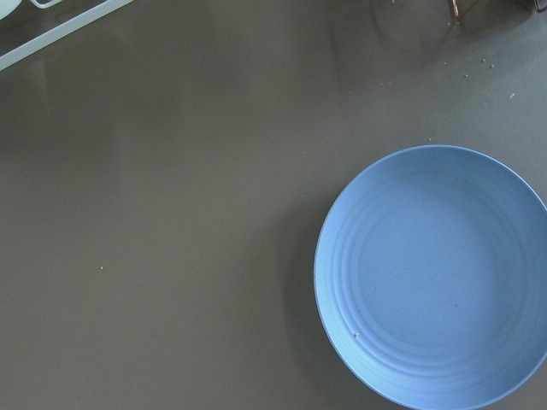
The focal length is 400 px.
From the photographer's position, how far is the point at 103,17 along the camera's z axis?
0.36 meters

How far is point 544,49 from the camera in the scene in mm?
398

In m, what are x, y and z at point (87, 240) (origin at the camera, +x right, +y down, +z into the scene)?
(-0.159, 0.028, 0.340)

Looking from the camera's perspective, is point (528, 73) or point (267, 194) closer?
point (267, 194)

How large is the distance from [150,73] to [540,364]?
1.400ft

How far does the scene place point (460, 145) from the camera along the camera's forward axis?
1.251 ft

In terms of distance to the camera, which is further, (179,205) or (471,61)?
(471,61)

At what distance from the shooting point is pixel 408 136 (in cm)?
37.7

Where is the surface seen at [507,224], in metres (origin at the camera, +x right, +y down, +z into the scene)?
(0.216, 0.016, 0.367)

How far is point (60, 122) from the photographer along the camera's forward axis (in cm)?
34.7

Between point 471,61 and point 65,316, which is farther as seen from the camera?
point 471,61

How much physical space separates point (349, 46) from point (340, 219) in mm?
168

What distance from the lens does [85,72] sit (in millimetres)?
353

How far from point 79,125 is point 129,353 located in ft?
0.66

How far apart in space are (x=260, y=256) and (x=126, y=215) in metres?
0.12

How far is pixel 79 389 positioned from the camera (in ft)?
1.07

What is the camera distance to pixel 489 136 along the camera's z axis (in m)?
0.39

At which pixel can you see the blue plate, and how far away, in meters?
(436,274), 0.364 meters
